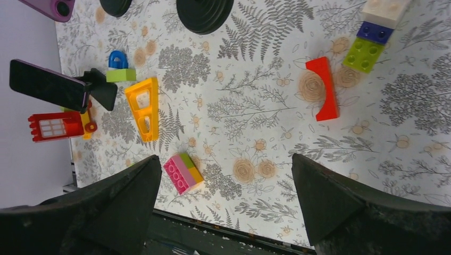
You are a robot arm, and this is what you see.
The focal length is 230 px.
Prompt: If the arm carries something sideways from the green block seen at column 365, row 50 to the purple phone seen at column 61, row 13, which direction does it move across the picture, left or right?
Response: left

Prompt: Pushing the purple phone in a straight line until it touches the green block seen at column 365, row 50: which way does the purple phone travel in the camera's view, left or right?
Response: right

